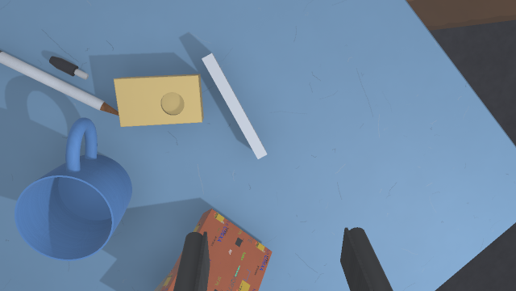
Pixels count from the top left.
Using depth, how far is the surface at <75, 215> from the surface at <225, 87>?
Approx. 19.5 centimeters.
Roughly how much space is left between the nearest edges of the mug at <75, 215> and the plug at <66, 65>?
Approx. 3.8 centimeters.
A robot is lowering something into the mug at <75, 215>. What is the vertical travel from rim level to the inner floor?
Approx. 6.3 centimeters.
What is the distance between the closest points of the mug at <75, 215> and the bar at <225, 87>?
Approx. 10.6 centimeters.
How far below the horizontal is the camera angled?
Approx. 74°.
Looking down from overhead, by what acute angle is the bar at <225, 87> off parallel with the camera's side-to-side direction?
Approx. 62°.
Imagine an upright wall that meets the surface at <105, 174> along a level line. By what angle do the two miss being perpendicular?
Approx. 89°.
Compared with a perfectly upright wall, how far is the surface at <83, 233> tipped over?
Approx. 2°.
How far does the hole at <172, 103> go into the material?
Approx. 0.4 centimeters.
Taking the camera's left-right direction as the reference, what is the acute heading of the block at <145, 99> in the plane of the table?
Approx. 2°.
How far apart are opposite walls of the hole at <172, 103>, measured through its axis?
Approx. 2.0 centimeters.
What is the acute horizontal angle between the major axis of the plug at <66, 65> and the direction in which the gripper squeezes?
Approx. 29°.
